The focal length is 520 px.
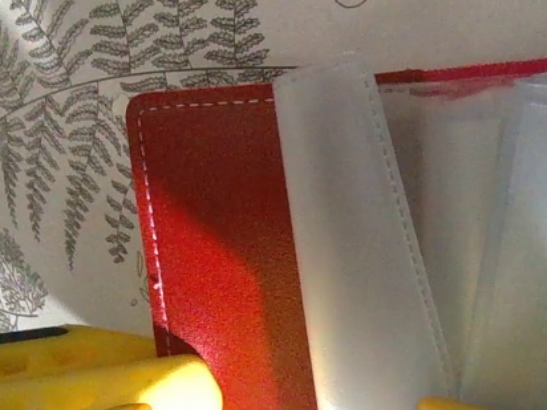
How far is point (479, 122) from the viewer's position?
84mm

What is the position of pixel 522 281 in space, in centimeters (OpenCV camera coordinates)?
(4.1, 1.3, 8.4)

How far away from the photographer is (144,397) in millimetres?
95

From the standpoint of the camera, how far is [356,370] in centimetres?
9.4

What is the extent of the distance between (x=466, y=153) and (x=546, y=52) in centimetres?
1.9

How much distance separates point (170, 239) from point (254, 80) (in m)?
0.038

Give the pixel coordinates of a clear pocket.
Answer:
(361,258)

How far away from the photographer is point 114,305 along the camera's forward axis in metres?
0.147

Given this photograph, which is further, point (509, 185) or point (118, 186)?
point (118, 186)

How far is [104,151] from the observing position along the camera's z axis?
0.141 meters

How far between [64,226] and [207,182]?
0.229 ft

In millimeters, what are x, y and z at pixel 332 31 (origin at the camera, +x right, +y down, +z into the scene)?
(11, -33, 99)

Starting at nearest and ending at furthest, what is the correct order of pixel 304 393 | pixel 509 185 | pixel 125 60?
pixel 509 185 → pixel 304 393 → pixel 125 60

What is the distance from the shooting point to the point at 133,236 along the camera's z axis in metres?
0.139

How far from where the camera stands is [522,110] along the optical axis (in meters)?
0.081

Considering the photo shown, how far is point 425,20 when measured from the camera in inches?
3.50

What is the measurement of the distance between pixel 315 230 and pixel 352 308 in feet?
0.051

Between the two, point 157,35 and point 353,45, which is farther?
point 157,35
